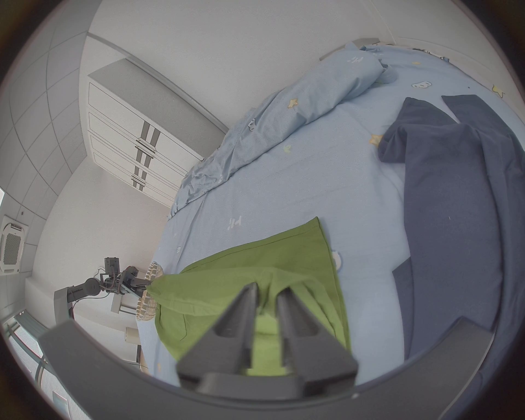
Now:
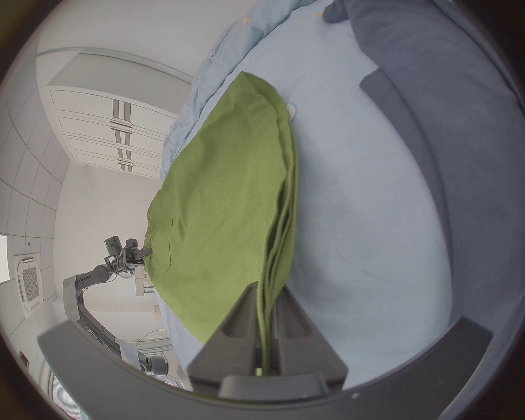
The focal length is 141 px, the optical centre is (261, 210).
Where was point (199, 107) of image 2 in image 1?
[230, 171]
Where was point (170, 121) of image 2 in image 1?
[193, 160]
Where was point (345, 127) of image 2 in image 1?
[372, 301]
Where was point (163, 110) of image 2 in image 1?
[189, 148]
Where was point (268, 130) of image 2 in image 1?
[319, 283]
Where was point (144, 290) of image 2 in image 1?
[120, 309]
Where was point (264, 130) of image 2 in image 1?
[315, 279]
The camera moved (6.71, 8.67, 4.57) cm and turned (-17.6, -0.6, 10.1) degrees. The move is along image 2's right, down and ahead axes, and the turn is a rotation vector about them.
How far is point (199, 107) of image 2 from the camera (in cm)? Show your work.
In image 1: (230, 171)
Lens distortion: too large to triangulate
Depth by eye ≈ 39.3 cm
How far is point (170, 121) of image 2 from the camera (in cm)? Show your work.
In image 1: (193, 160)
Lens distortion: too large to triangulate
Depth by eye ≈ 101.5 cm
